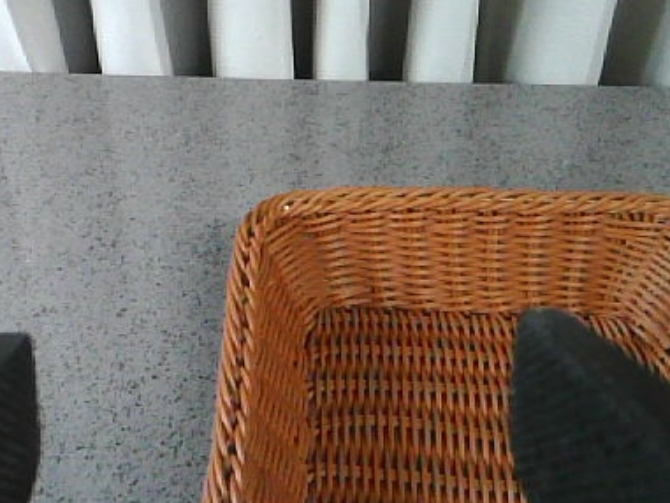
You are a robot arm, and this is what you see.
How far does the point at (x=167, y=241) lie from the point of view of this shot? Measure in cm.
Roughly 52.4 centimetres.
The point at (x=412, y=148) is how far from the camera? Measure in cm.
Roughly 59.5 centimetres from the viewpoint.
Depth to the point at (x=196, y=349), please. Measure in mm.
That's 465 millimetres.
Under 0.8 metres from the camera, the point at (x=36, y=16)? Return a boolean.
True
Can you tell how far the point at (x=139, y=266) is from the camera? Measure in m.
Looks like 0.507 metres.
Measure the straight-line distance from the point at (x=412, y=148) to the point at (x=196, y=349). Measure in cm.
Straight line: 22.0 centimetres.
